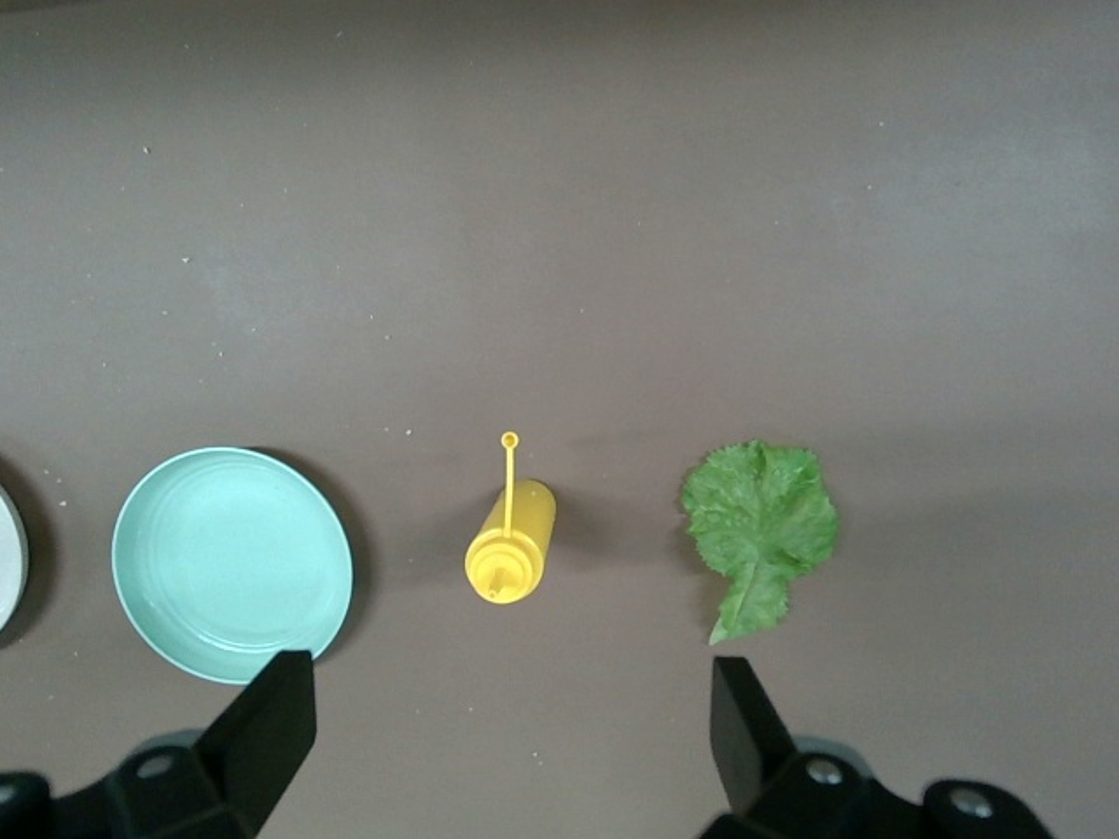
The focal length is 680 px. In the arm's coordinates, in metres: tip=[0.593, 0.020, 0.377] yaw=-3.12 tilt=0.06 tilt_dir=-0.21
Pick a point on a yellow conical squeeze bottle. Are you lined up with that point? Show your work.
Yellow conical squeeze bottle: pixel (507, 554)
Where the gripper would land: (575, 449)
Gap right in the image ≈ -0.034 m
Gap up in the image ≈ -0.041 m
Image right, in the arm's axes = (cos(yaw), sin(yaw)) = (cos(-3.12), sin(-3.12)) = (-1.000, -0.022)
Image up, in the arm's axes = (-sin(yaw), cos(yaw)) = (0.022, -1.000)
Move = gap right × image right + gap up × image up = -0.034 × (-1.000, -0.022) + (-0.041) × (0.022, -1.000) = (0.033, 0.042) m
Goal = tip + move = (0.593, 0.020) + (0.033, 0.042) = (0.626, 0.062) m
Distance to move = √(0.033² + 0.042²) = 0.053 m
Lined up (within 0.02 m)? 0.053 ≥ 0.02, so no
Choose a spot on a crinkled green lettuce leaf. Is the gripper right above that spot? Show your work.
Crinkled green lettuce leaf: pixel (763, 523)
Where the gripper would land: (575, 449)
Gap right in the image ≈ 0.148 m
Gap up in the image ≈ -0.058 m
Image right, in the arm's axes = (cos(yaw), sin(yaw)) = (cos(-3.12), sin(-3.12)) = (-1.000, -0.022)
Image up, in the arm's axes = (-sin(yaw), cos(yaw)) = (0.022, -1.000)
Move = gap right × image right + gap up × image up = 0.148 × (-1.000, -0.022) + (-0.058) × (0.022, -1.000) = (-0.149, 0.055) m
Goal = tip + move = (0.593, 0.020) + (-0.149, 0.055) = (0.444, 0.075) m
Distance to move = √((-0.149)² + 0.055²) = 0.159 m
Lined up (within 0.02 m)? 0.159 ≥ 0.02, so no
